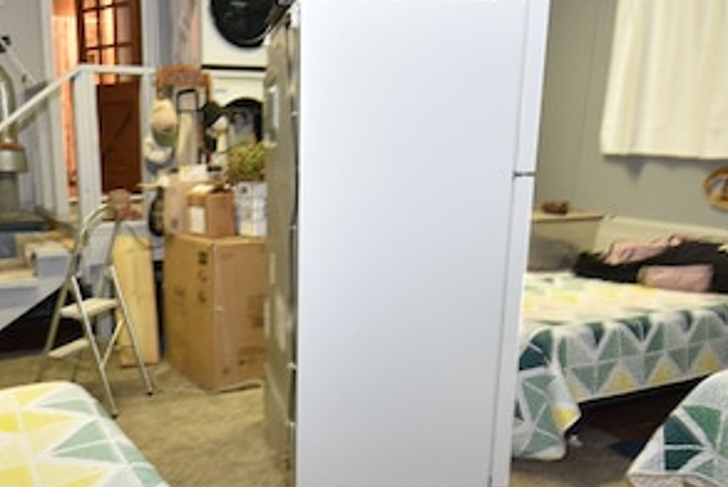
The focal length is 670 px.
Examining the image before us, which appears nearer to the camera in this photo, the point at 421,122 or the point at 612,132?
the point at 421,122

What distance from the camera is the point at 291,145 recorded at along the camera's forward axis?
7.51 ft

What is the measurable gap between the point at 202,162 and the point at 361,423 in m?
2.71

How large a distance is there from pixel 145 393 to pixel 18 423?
2.17 m

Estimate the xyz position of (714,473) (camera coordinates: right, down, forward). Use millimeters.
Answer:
(1043, 717, 2264)

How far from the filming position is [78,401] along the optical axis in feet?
4.42

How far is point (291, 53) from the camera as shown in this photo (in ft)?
7.40

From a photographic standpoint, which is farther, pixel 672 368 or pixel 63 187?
pixel 63 187

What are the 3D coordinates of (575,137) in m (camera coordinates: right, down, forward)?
(1.33, -0.68, 4.81)

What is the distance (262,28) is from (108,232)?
2.12 m

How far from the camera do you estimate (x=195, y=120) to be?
4351mm

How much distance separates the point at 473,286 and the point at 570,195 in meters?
2.70

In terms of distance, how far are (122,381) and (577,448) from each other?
2.25m

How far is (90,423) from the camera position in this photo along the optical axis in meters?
1.25

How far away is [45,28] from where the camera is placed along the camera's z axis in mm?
4675

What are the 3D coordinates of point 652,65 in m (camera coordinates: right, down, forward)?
(1.56, -0.99, 4.22)

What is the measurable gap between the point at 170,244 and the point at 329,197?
1766 mm

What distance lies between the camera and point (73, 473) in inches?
41.3

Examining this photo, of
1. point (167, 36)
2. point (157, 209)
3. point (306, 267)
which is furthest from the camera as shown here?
point (167, 36)

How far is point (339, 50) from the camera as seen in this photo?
7.10 ft

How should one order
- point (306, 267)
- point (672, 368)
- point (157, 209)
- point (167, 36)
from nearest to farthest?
point (306, 267) < point (672, 368) < point (157, 209) < point (167, 36)

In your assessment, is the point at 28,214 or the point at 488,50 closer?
the point at 488,50

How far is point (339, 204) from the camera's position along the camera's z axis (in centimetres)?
224
